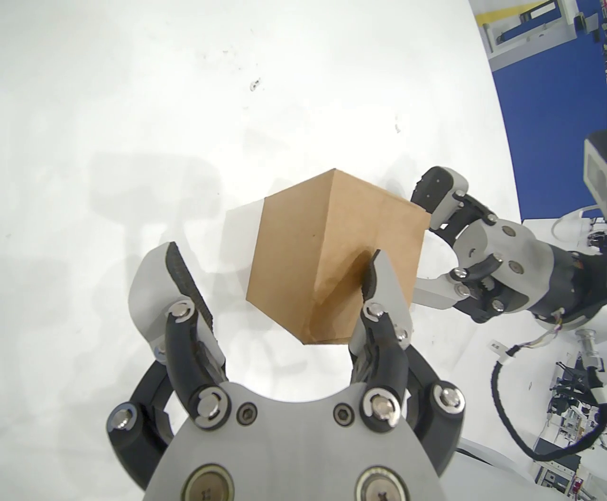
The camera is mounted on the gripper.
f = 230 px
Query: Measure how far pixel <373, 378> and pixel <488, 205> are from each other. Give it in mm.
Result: about 435 millimeters
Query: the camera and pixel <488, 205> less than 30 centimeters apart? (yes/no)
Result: no
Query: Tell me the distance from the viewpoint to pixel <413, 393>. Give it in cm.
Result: about 7.8 centimeters
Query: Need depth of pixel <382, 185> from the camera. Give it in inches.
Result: about 9.3 inches
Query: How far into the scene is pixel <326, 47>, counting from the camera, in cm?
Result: about 19.0 centimeters
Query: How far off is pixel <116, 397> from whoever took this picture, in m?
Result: about 0.132 meters
